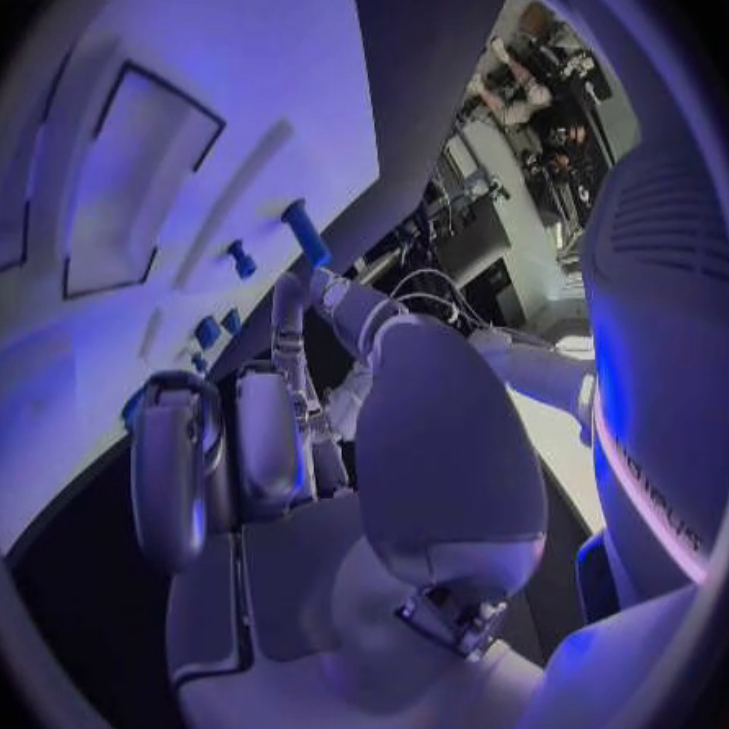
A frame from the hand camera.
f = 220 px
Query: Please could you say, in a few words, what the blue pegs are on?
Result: A pale, white-looking surface
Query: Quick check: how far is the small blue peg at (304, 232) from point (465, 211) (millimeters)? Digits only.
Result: 1479
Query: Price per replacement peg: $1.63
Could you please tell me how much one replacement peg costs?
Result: One replacement peg costs $1.63.
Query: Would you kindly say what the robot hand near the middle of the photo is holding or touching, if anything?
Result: It's hard to tell, but the hand seems to be next to a blue peg and may be touching it.
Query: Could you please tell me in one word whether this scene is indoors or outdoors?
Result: Indoors
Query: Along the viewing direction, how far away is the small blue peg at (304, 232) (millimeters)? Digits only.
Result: 142
